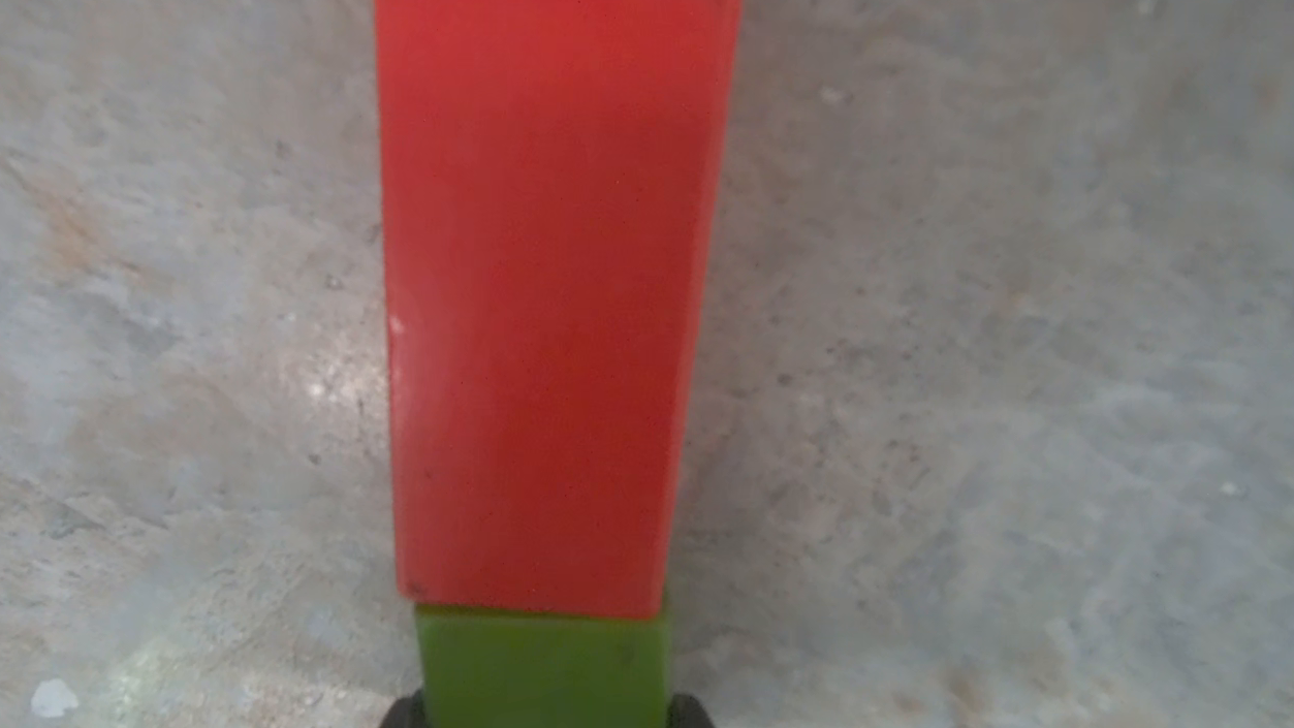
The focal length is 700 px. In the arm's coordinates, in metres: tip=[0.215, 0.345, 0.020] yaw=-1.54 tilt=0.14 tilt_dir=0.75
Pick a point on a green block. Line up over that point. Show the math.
Green block: at (542, 690)
Where the gripper would land: (550, 719)
Gap right in the picture ≈ 0.000 m
Gap up in the picture ≈ 0.014 m
Picture right, in the arm's axes = (cos(yaw), sin(yaw)) = (cos(-1.54), sin(-1.54)) = (0.031, -1.000)
Picture up, in the arm's axes = (-sin(yaw), cos(yaw)) = (1.000, 0.031)
Move = gap right * picture right + gap up * picture up = 0.000 * (0.031, -1.000) + 0.014 * (1.000, 0.031) = (0.014, 0.000) m
New position = tip + move = (0.215, 0.345) + (0.014, 0.000) = (0.229, 0.345) m
Distance to move = sqrt(0.014^2 + 0.000^2) = 0.014 m
Already lined up (within 0.02 m)? 0.014 < 0.02, so yes
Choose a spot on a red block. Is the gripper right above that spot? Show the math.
Red block: at (548, 453)
Where the gripper would land: (550, 719)
Gap right in the picture ≈ 0.001 m
Gap up in the picture ≈ 0.045 m
Picture right, in the arm's axes = (cos(yaw), sin(yaw)) = (cos(-1.54), sin(-1.54)) = (0.031, -1.000)
Picture up, in the arm's axes = (-sin(yaw), cos(yaw)) = (1.000, 0.031)
Move = gap right * picture right + gap up * picture up = 0.001 * (0.031, -1.000) + 0.045 * (1.000, 0.031) = (0.045, 0.000) m
New position = tip + move = (0.215, 0.345) + (0.045, 0.000) = (0.260, 0.345) m
Distance to move = sqrt(0.045^2 + 0.000^2) = 0.045 m
Lined up (within 0.02 m)? 0.045 >= 0.02, so no
